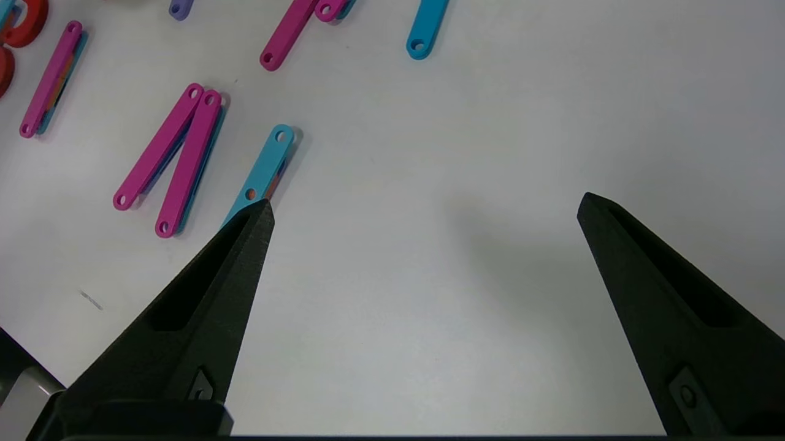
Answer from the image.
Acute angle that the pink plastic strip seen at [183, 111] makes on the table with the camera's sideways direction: 52 deg
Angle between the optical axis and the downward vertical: 21 deg
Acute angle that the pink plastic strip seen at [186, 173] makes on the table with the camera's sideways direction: 71 deg
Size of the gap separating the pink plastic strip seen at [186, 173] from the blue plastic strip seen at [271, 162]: 4.4 centimeters
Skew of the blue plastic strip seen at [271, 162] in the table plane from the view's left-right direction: 60 deg
